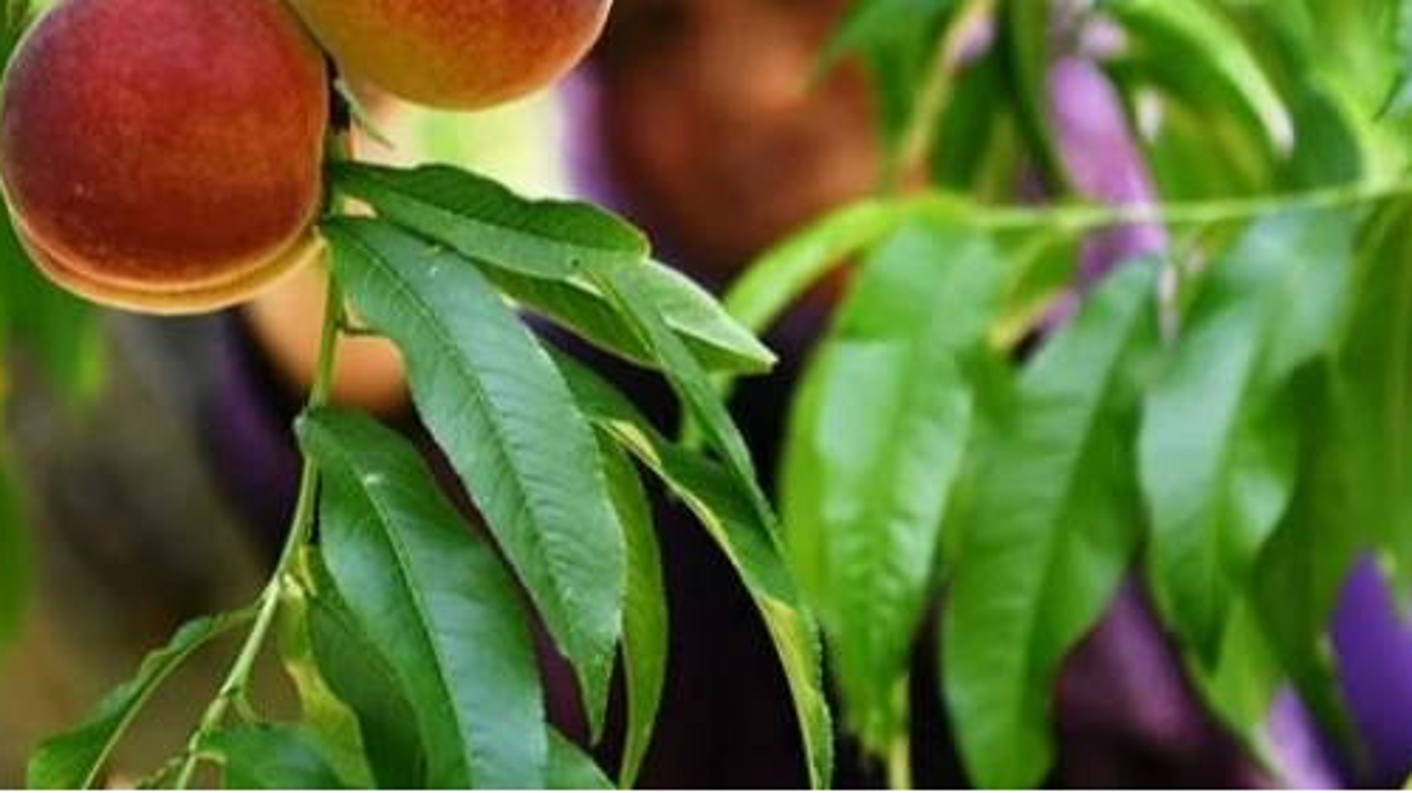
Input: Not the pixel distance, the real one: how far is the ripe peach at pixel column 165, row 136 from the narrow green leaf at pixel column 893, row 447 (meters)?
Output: Straight line: 0.296 meters.
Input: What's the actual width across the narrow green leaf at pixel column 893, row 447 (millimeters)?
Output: That'd be about 39 millimeters.
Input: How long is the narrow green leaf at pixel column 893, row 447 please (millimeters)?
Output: close to 126 millimeters
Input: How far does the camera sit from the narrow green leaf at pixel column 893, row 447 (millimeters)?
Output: Estimated at 1119 millimeters.
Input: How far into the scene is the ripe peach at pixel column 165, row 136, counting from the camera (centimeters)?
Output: It's 87.2 centimeters away.
